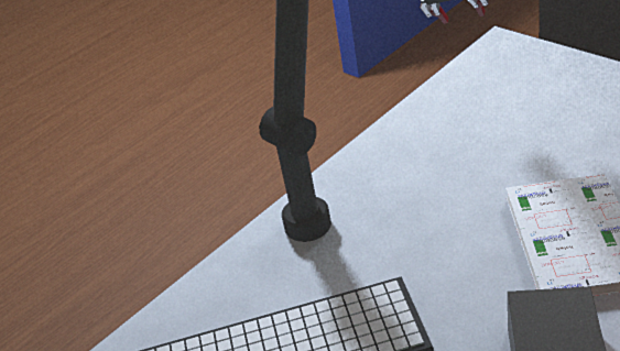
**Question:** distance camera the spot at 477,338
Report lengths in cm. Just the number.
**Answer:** 105.6

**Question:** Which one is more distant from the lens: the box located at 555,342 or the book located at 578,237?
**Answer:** book

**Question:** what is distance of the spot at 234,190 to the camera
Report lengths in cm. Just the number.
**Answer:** 241.5

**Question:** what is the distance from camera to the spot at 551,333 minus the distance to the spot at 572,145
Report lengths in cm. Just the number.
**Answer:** -35.9

